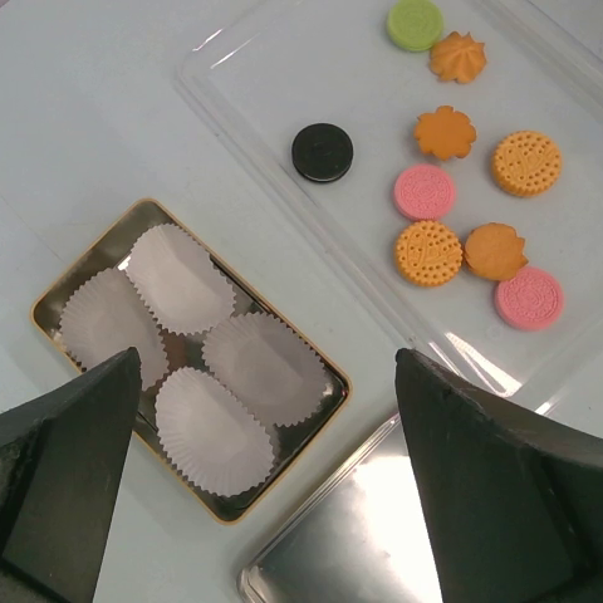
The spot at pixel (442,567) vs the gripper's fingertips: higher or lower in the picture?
lower
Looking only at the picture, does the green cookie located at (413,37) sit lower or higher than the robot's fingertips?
higher
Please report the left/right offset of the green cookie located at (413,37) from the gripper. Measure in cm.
right by 11.6 centimetres
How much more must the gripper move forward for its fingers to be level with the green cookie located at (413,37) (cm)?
32.8 centimetres
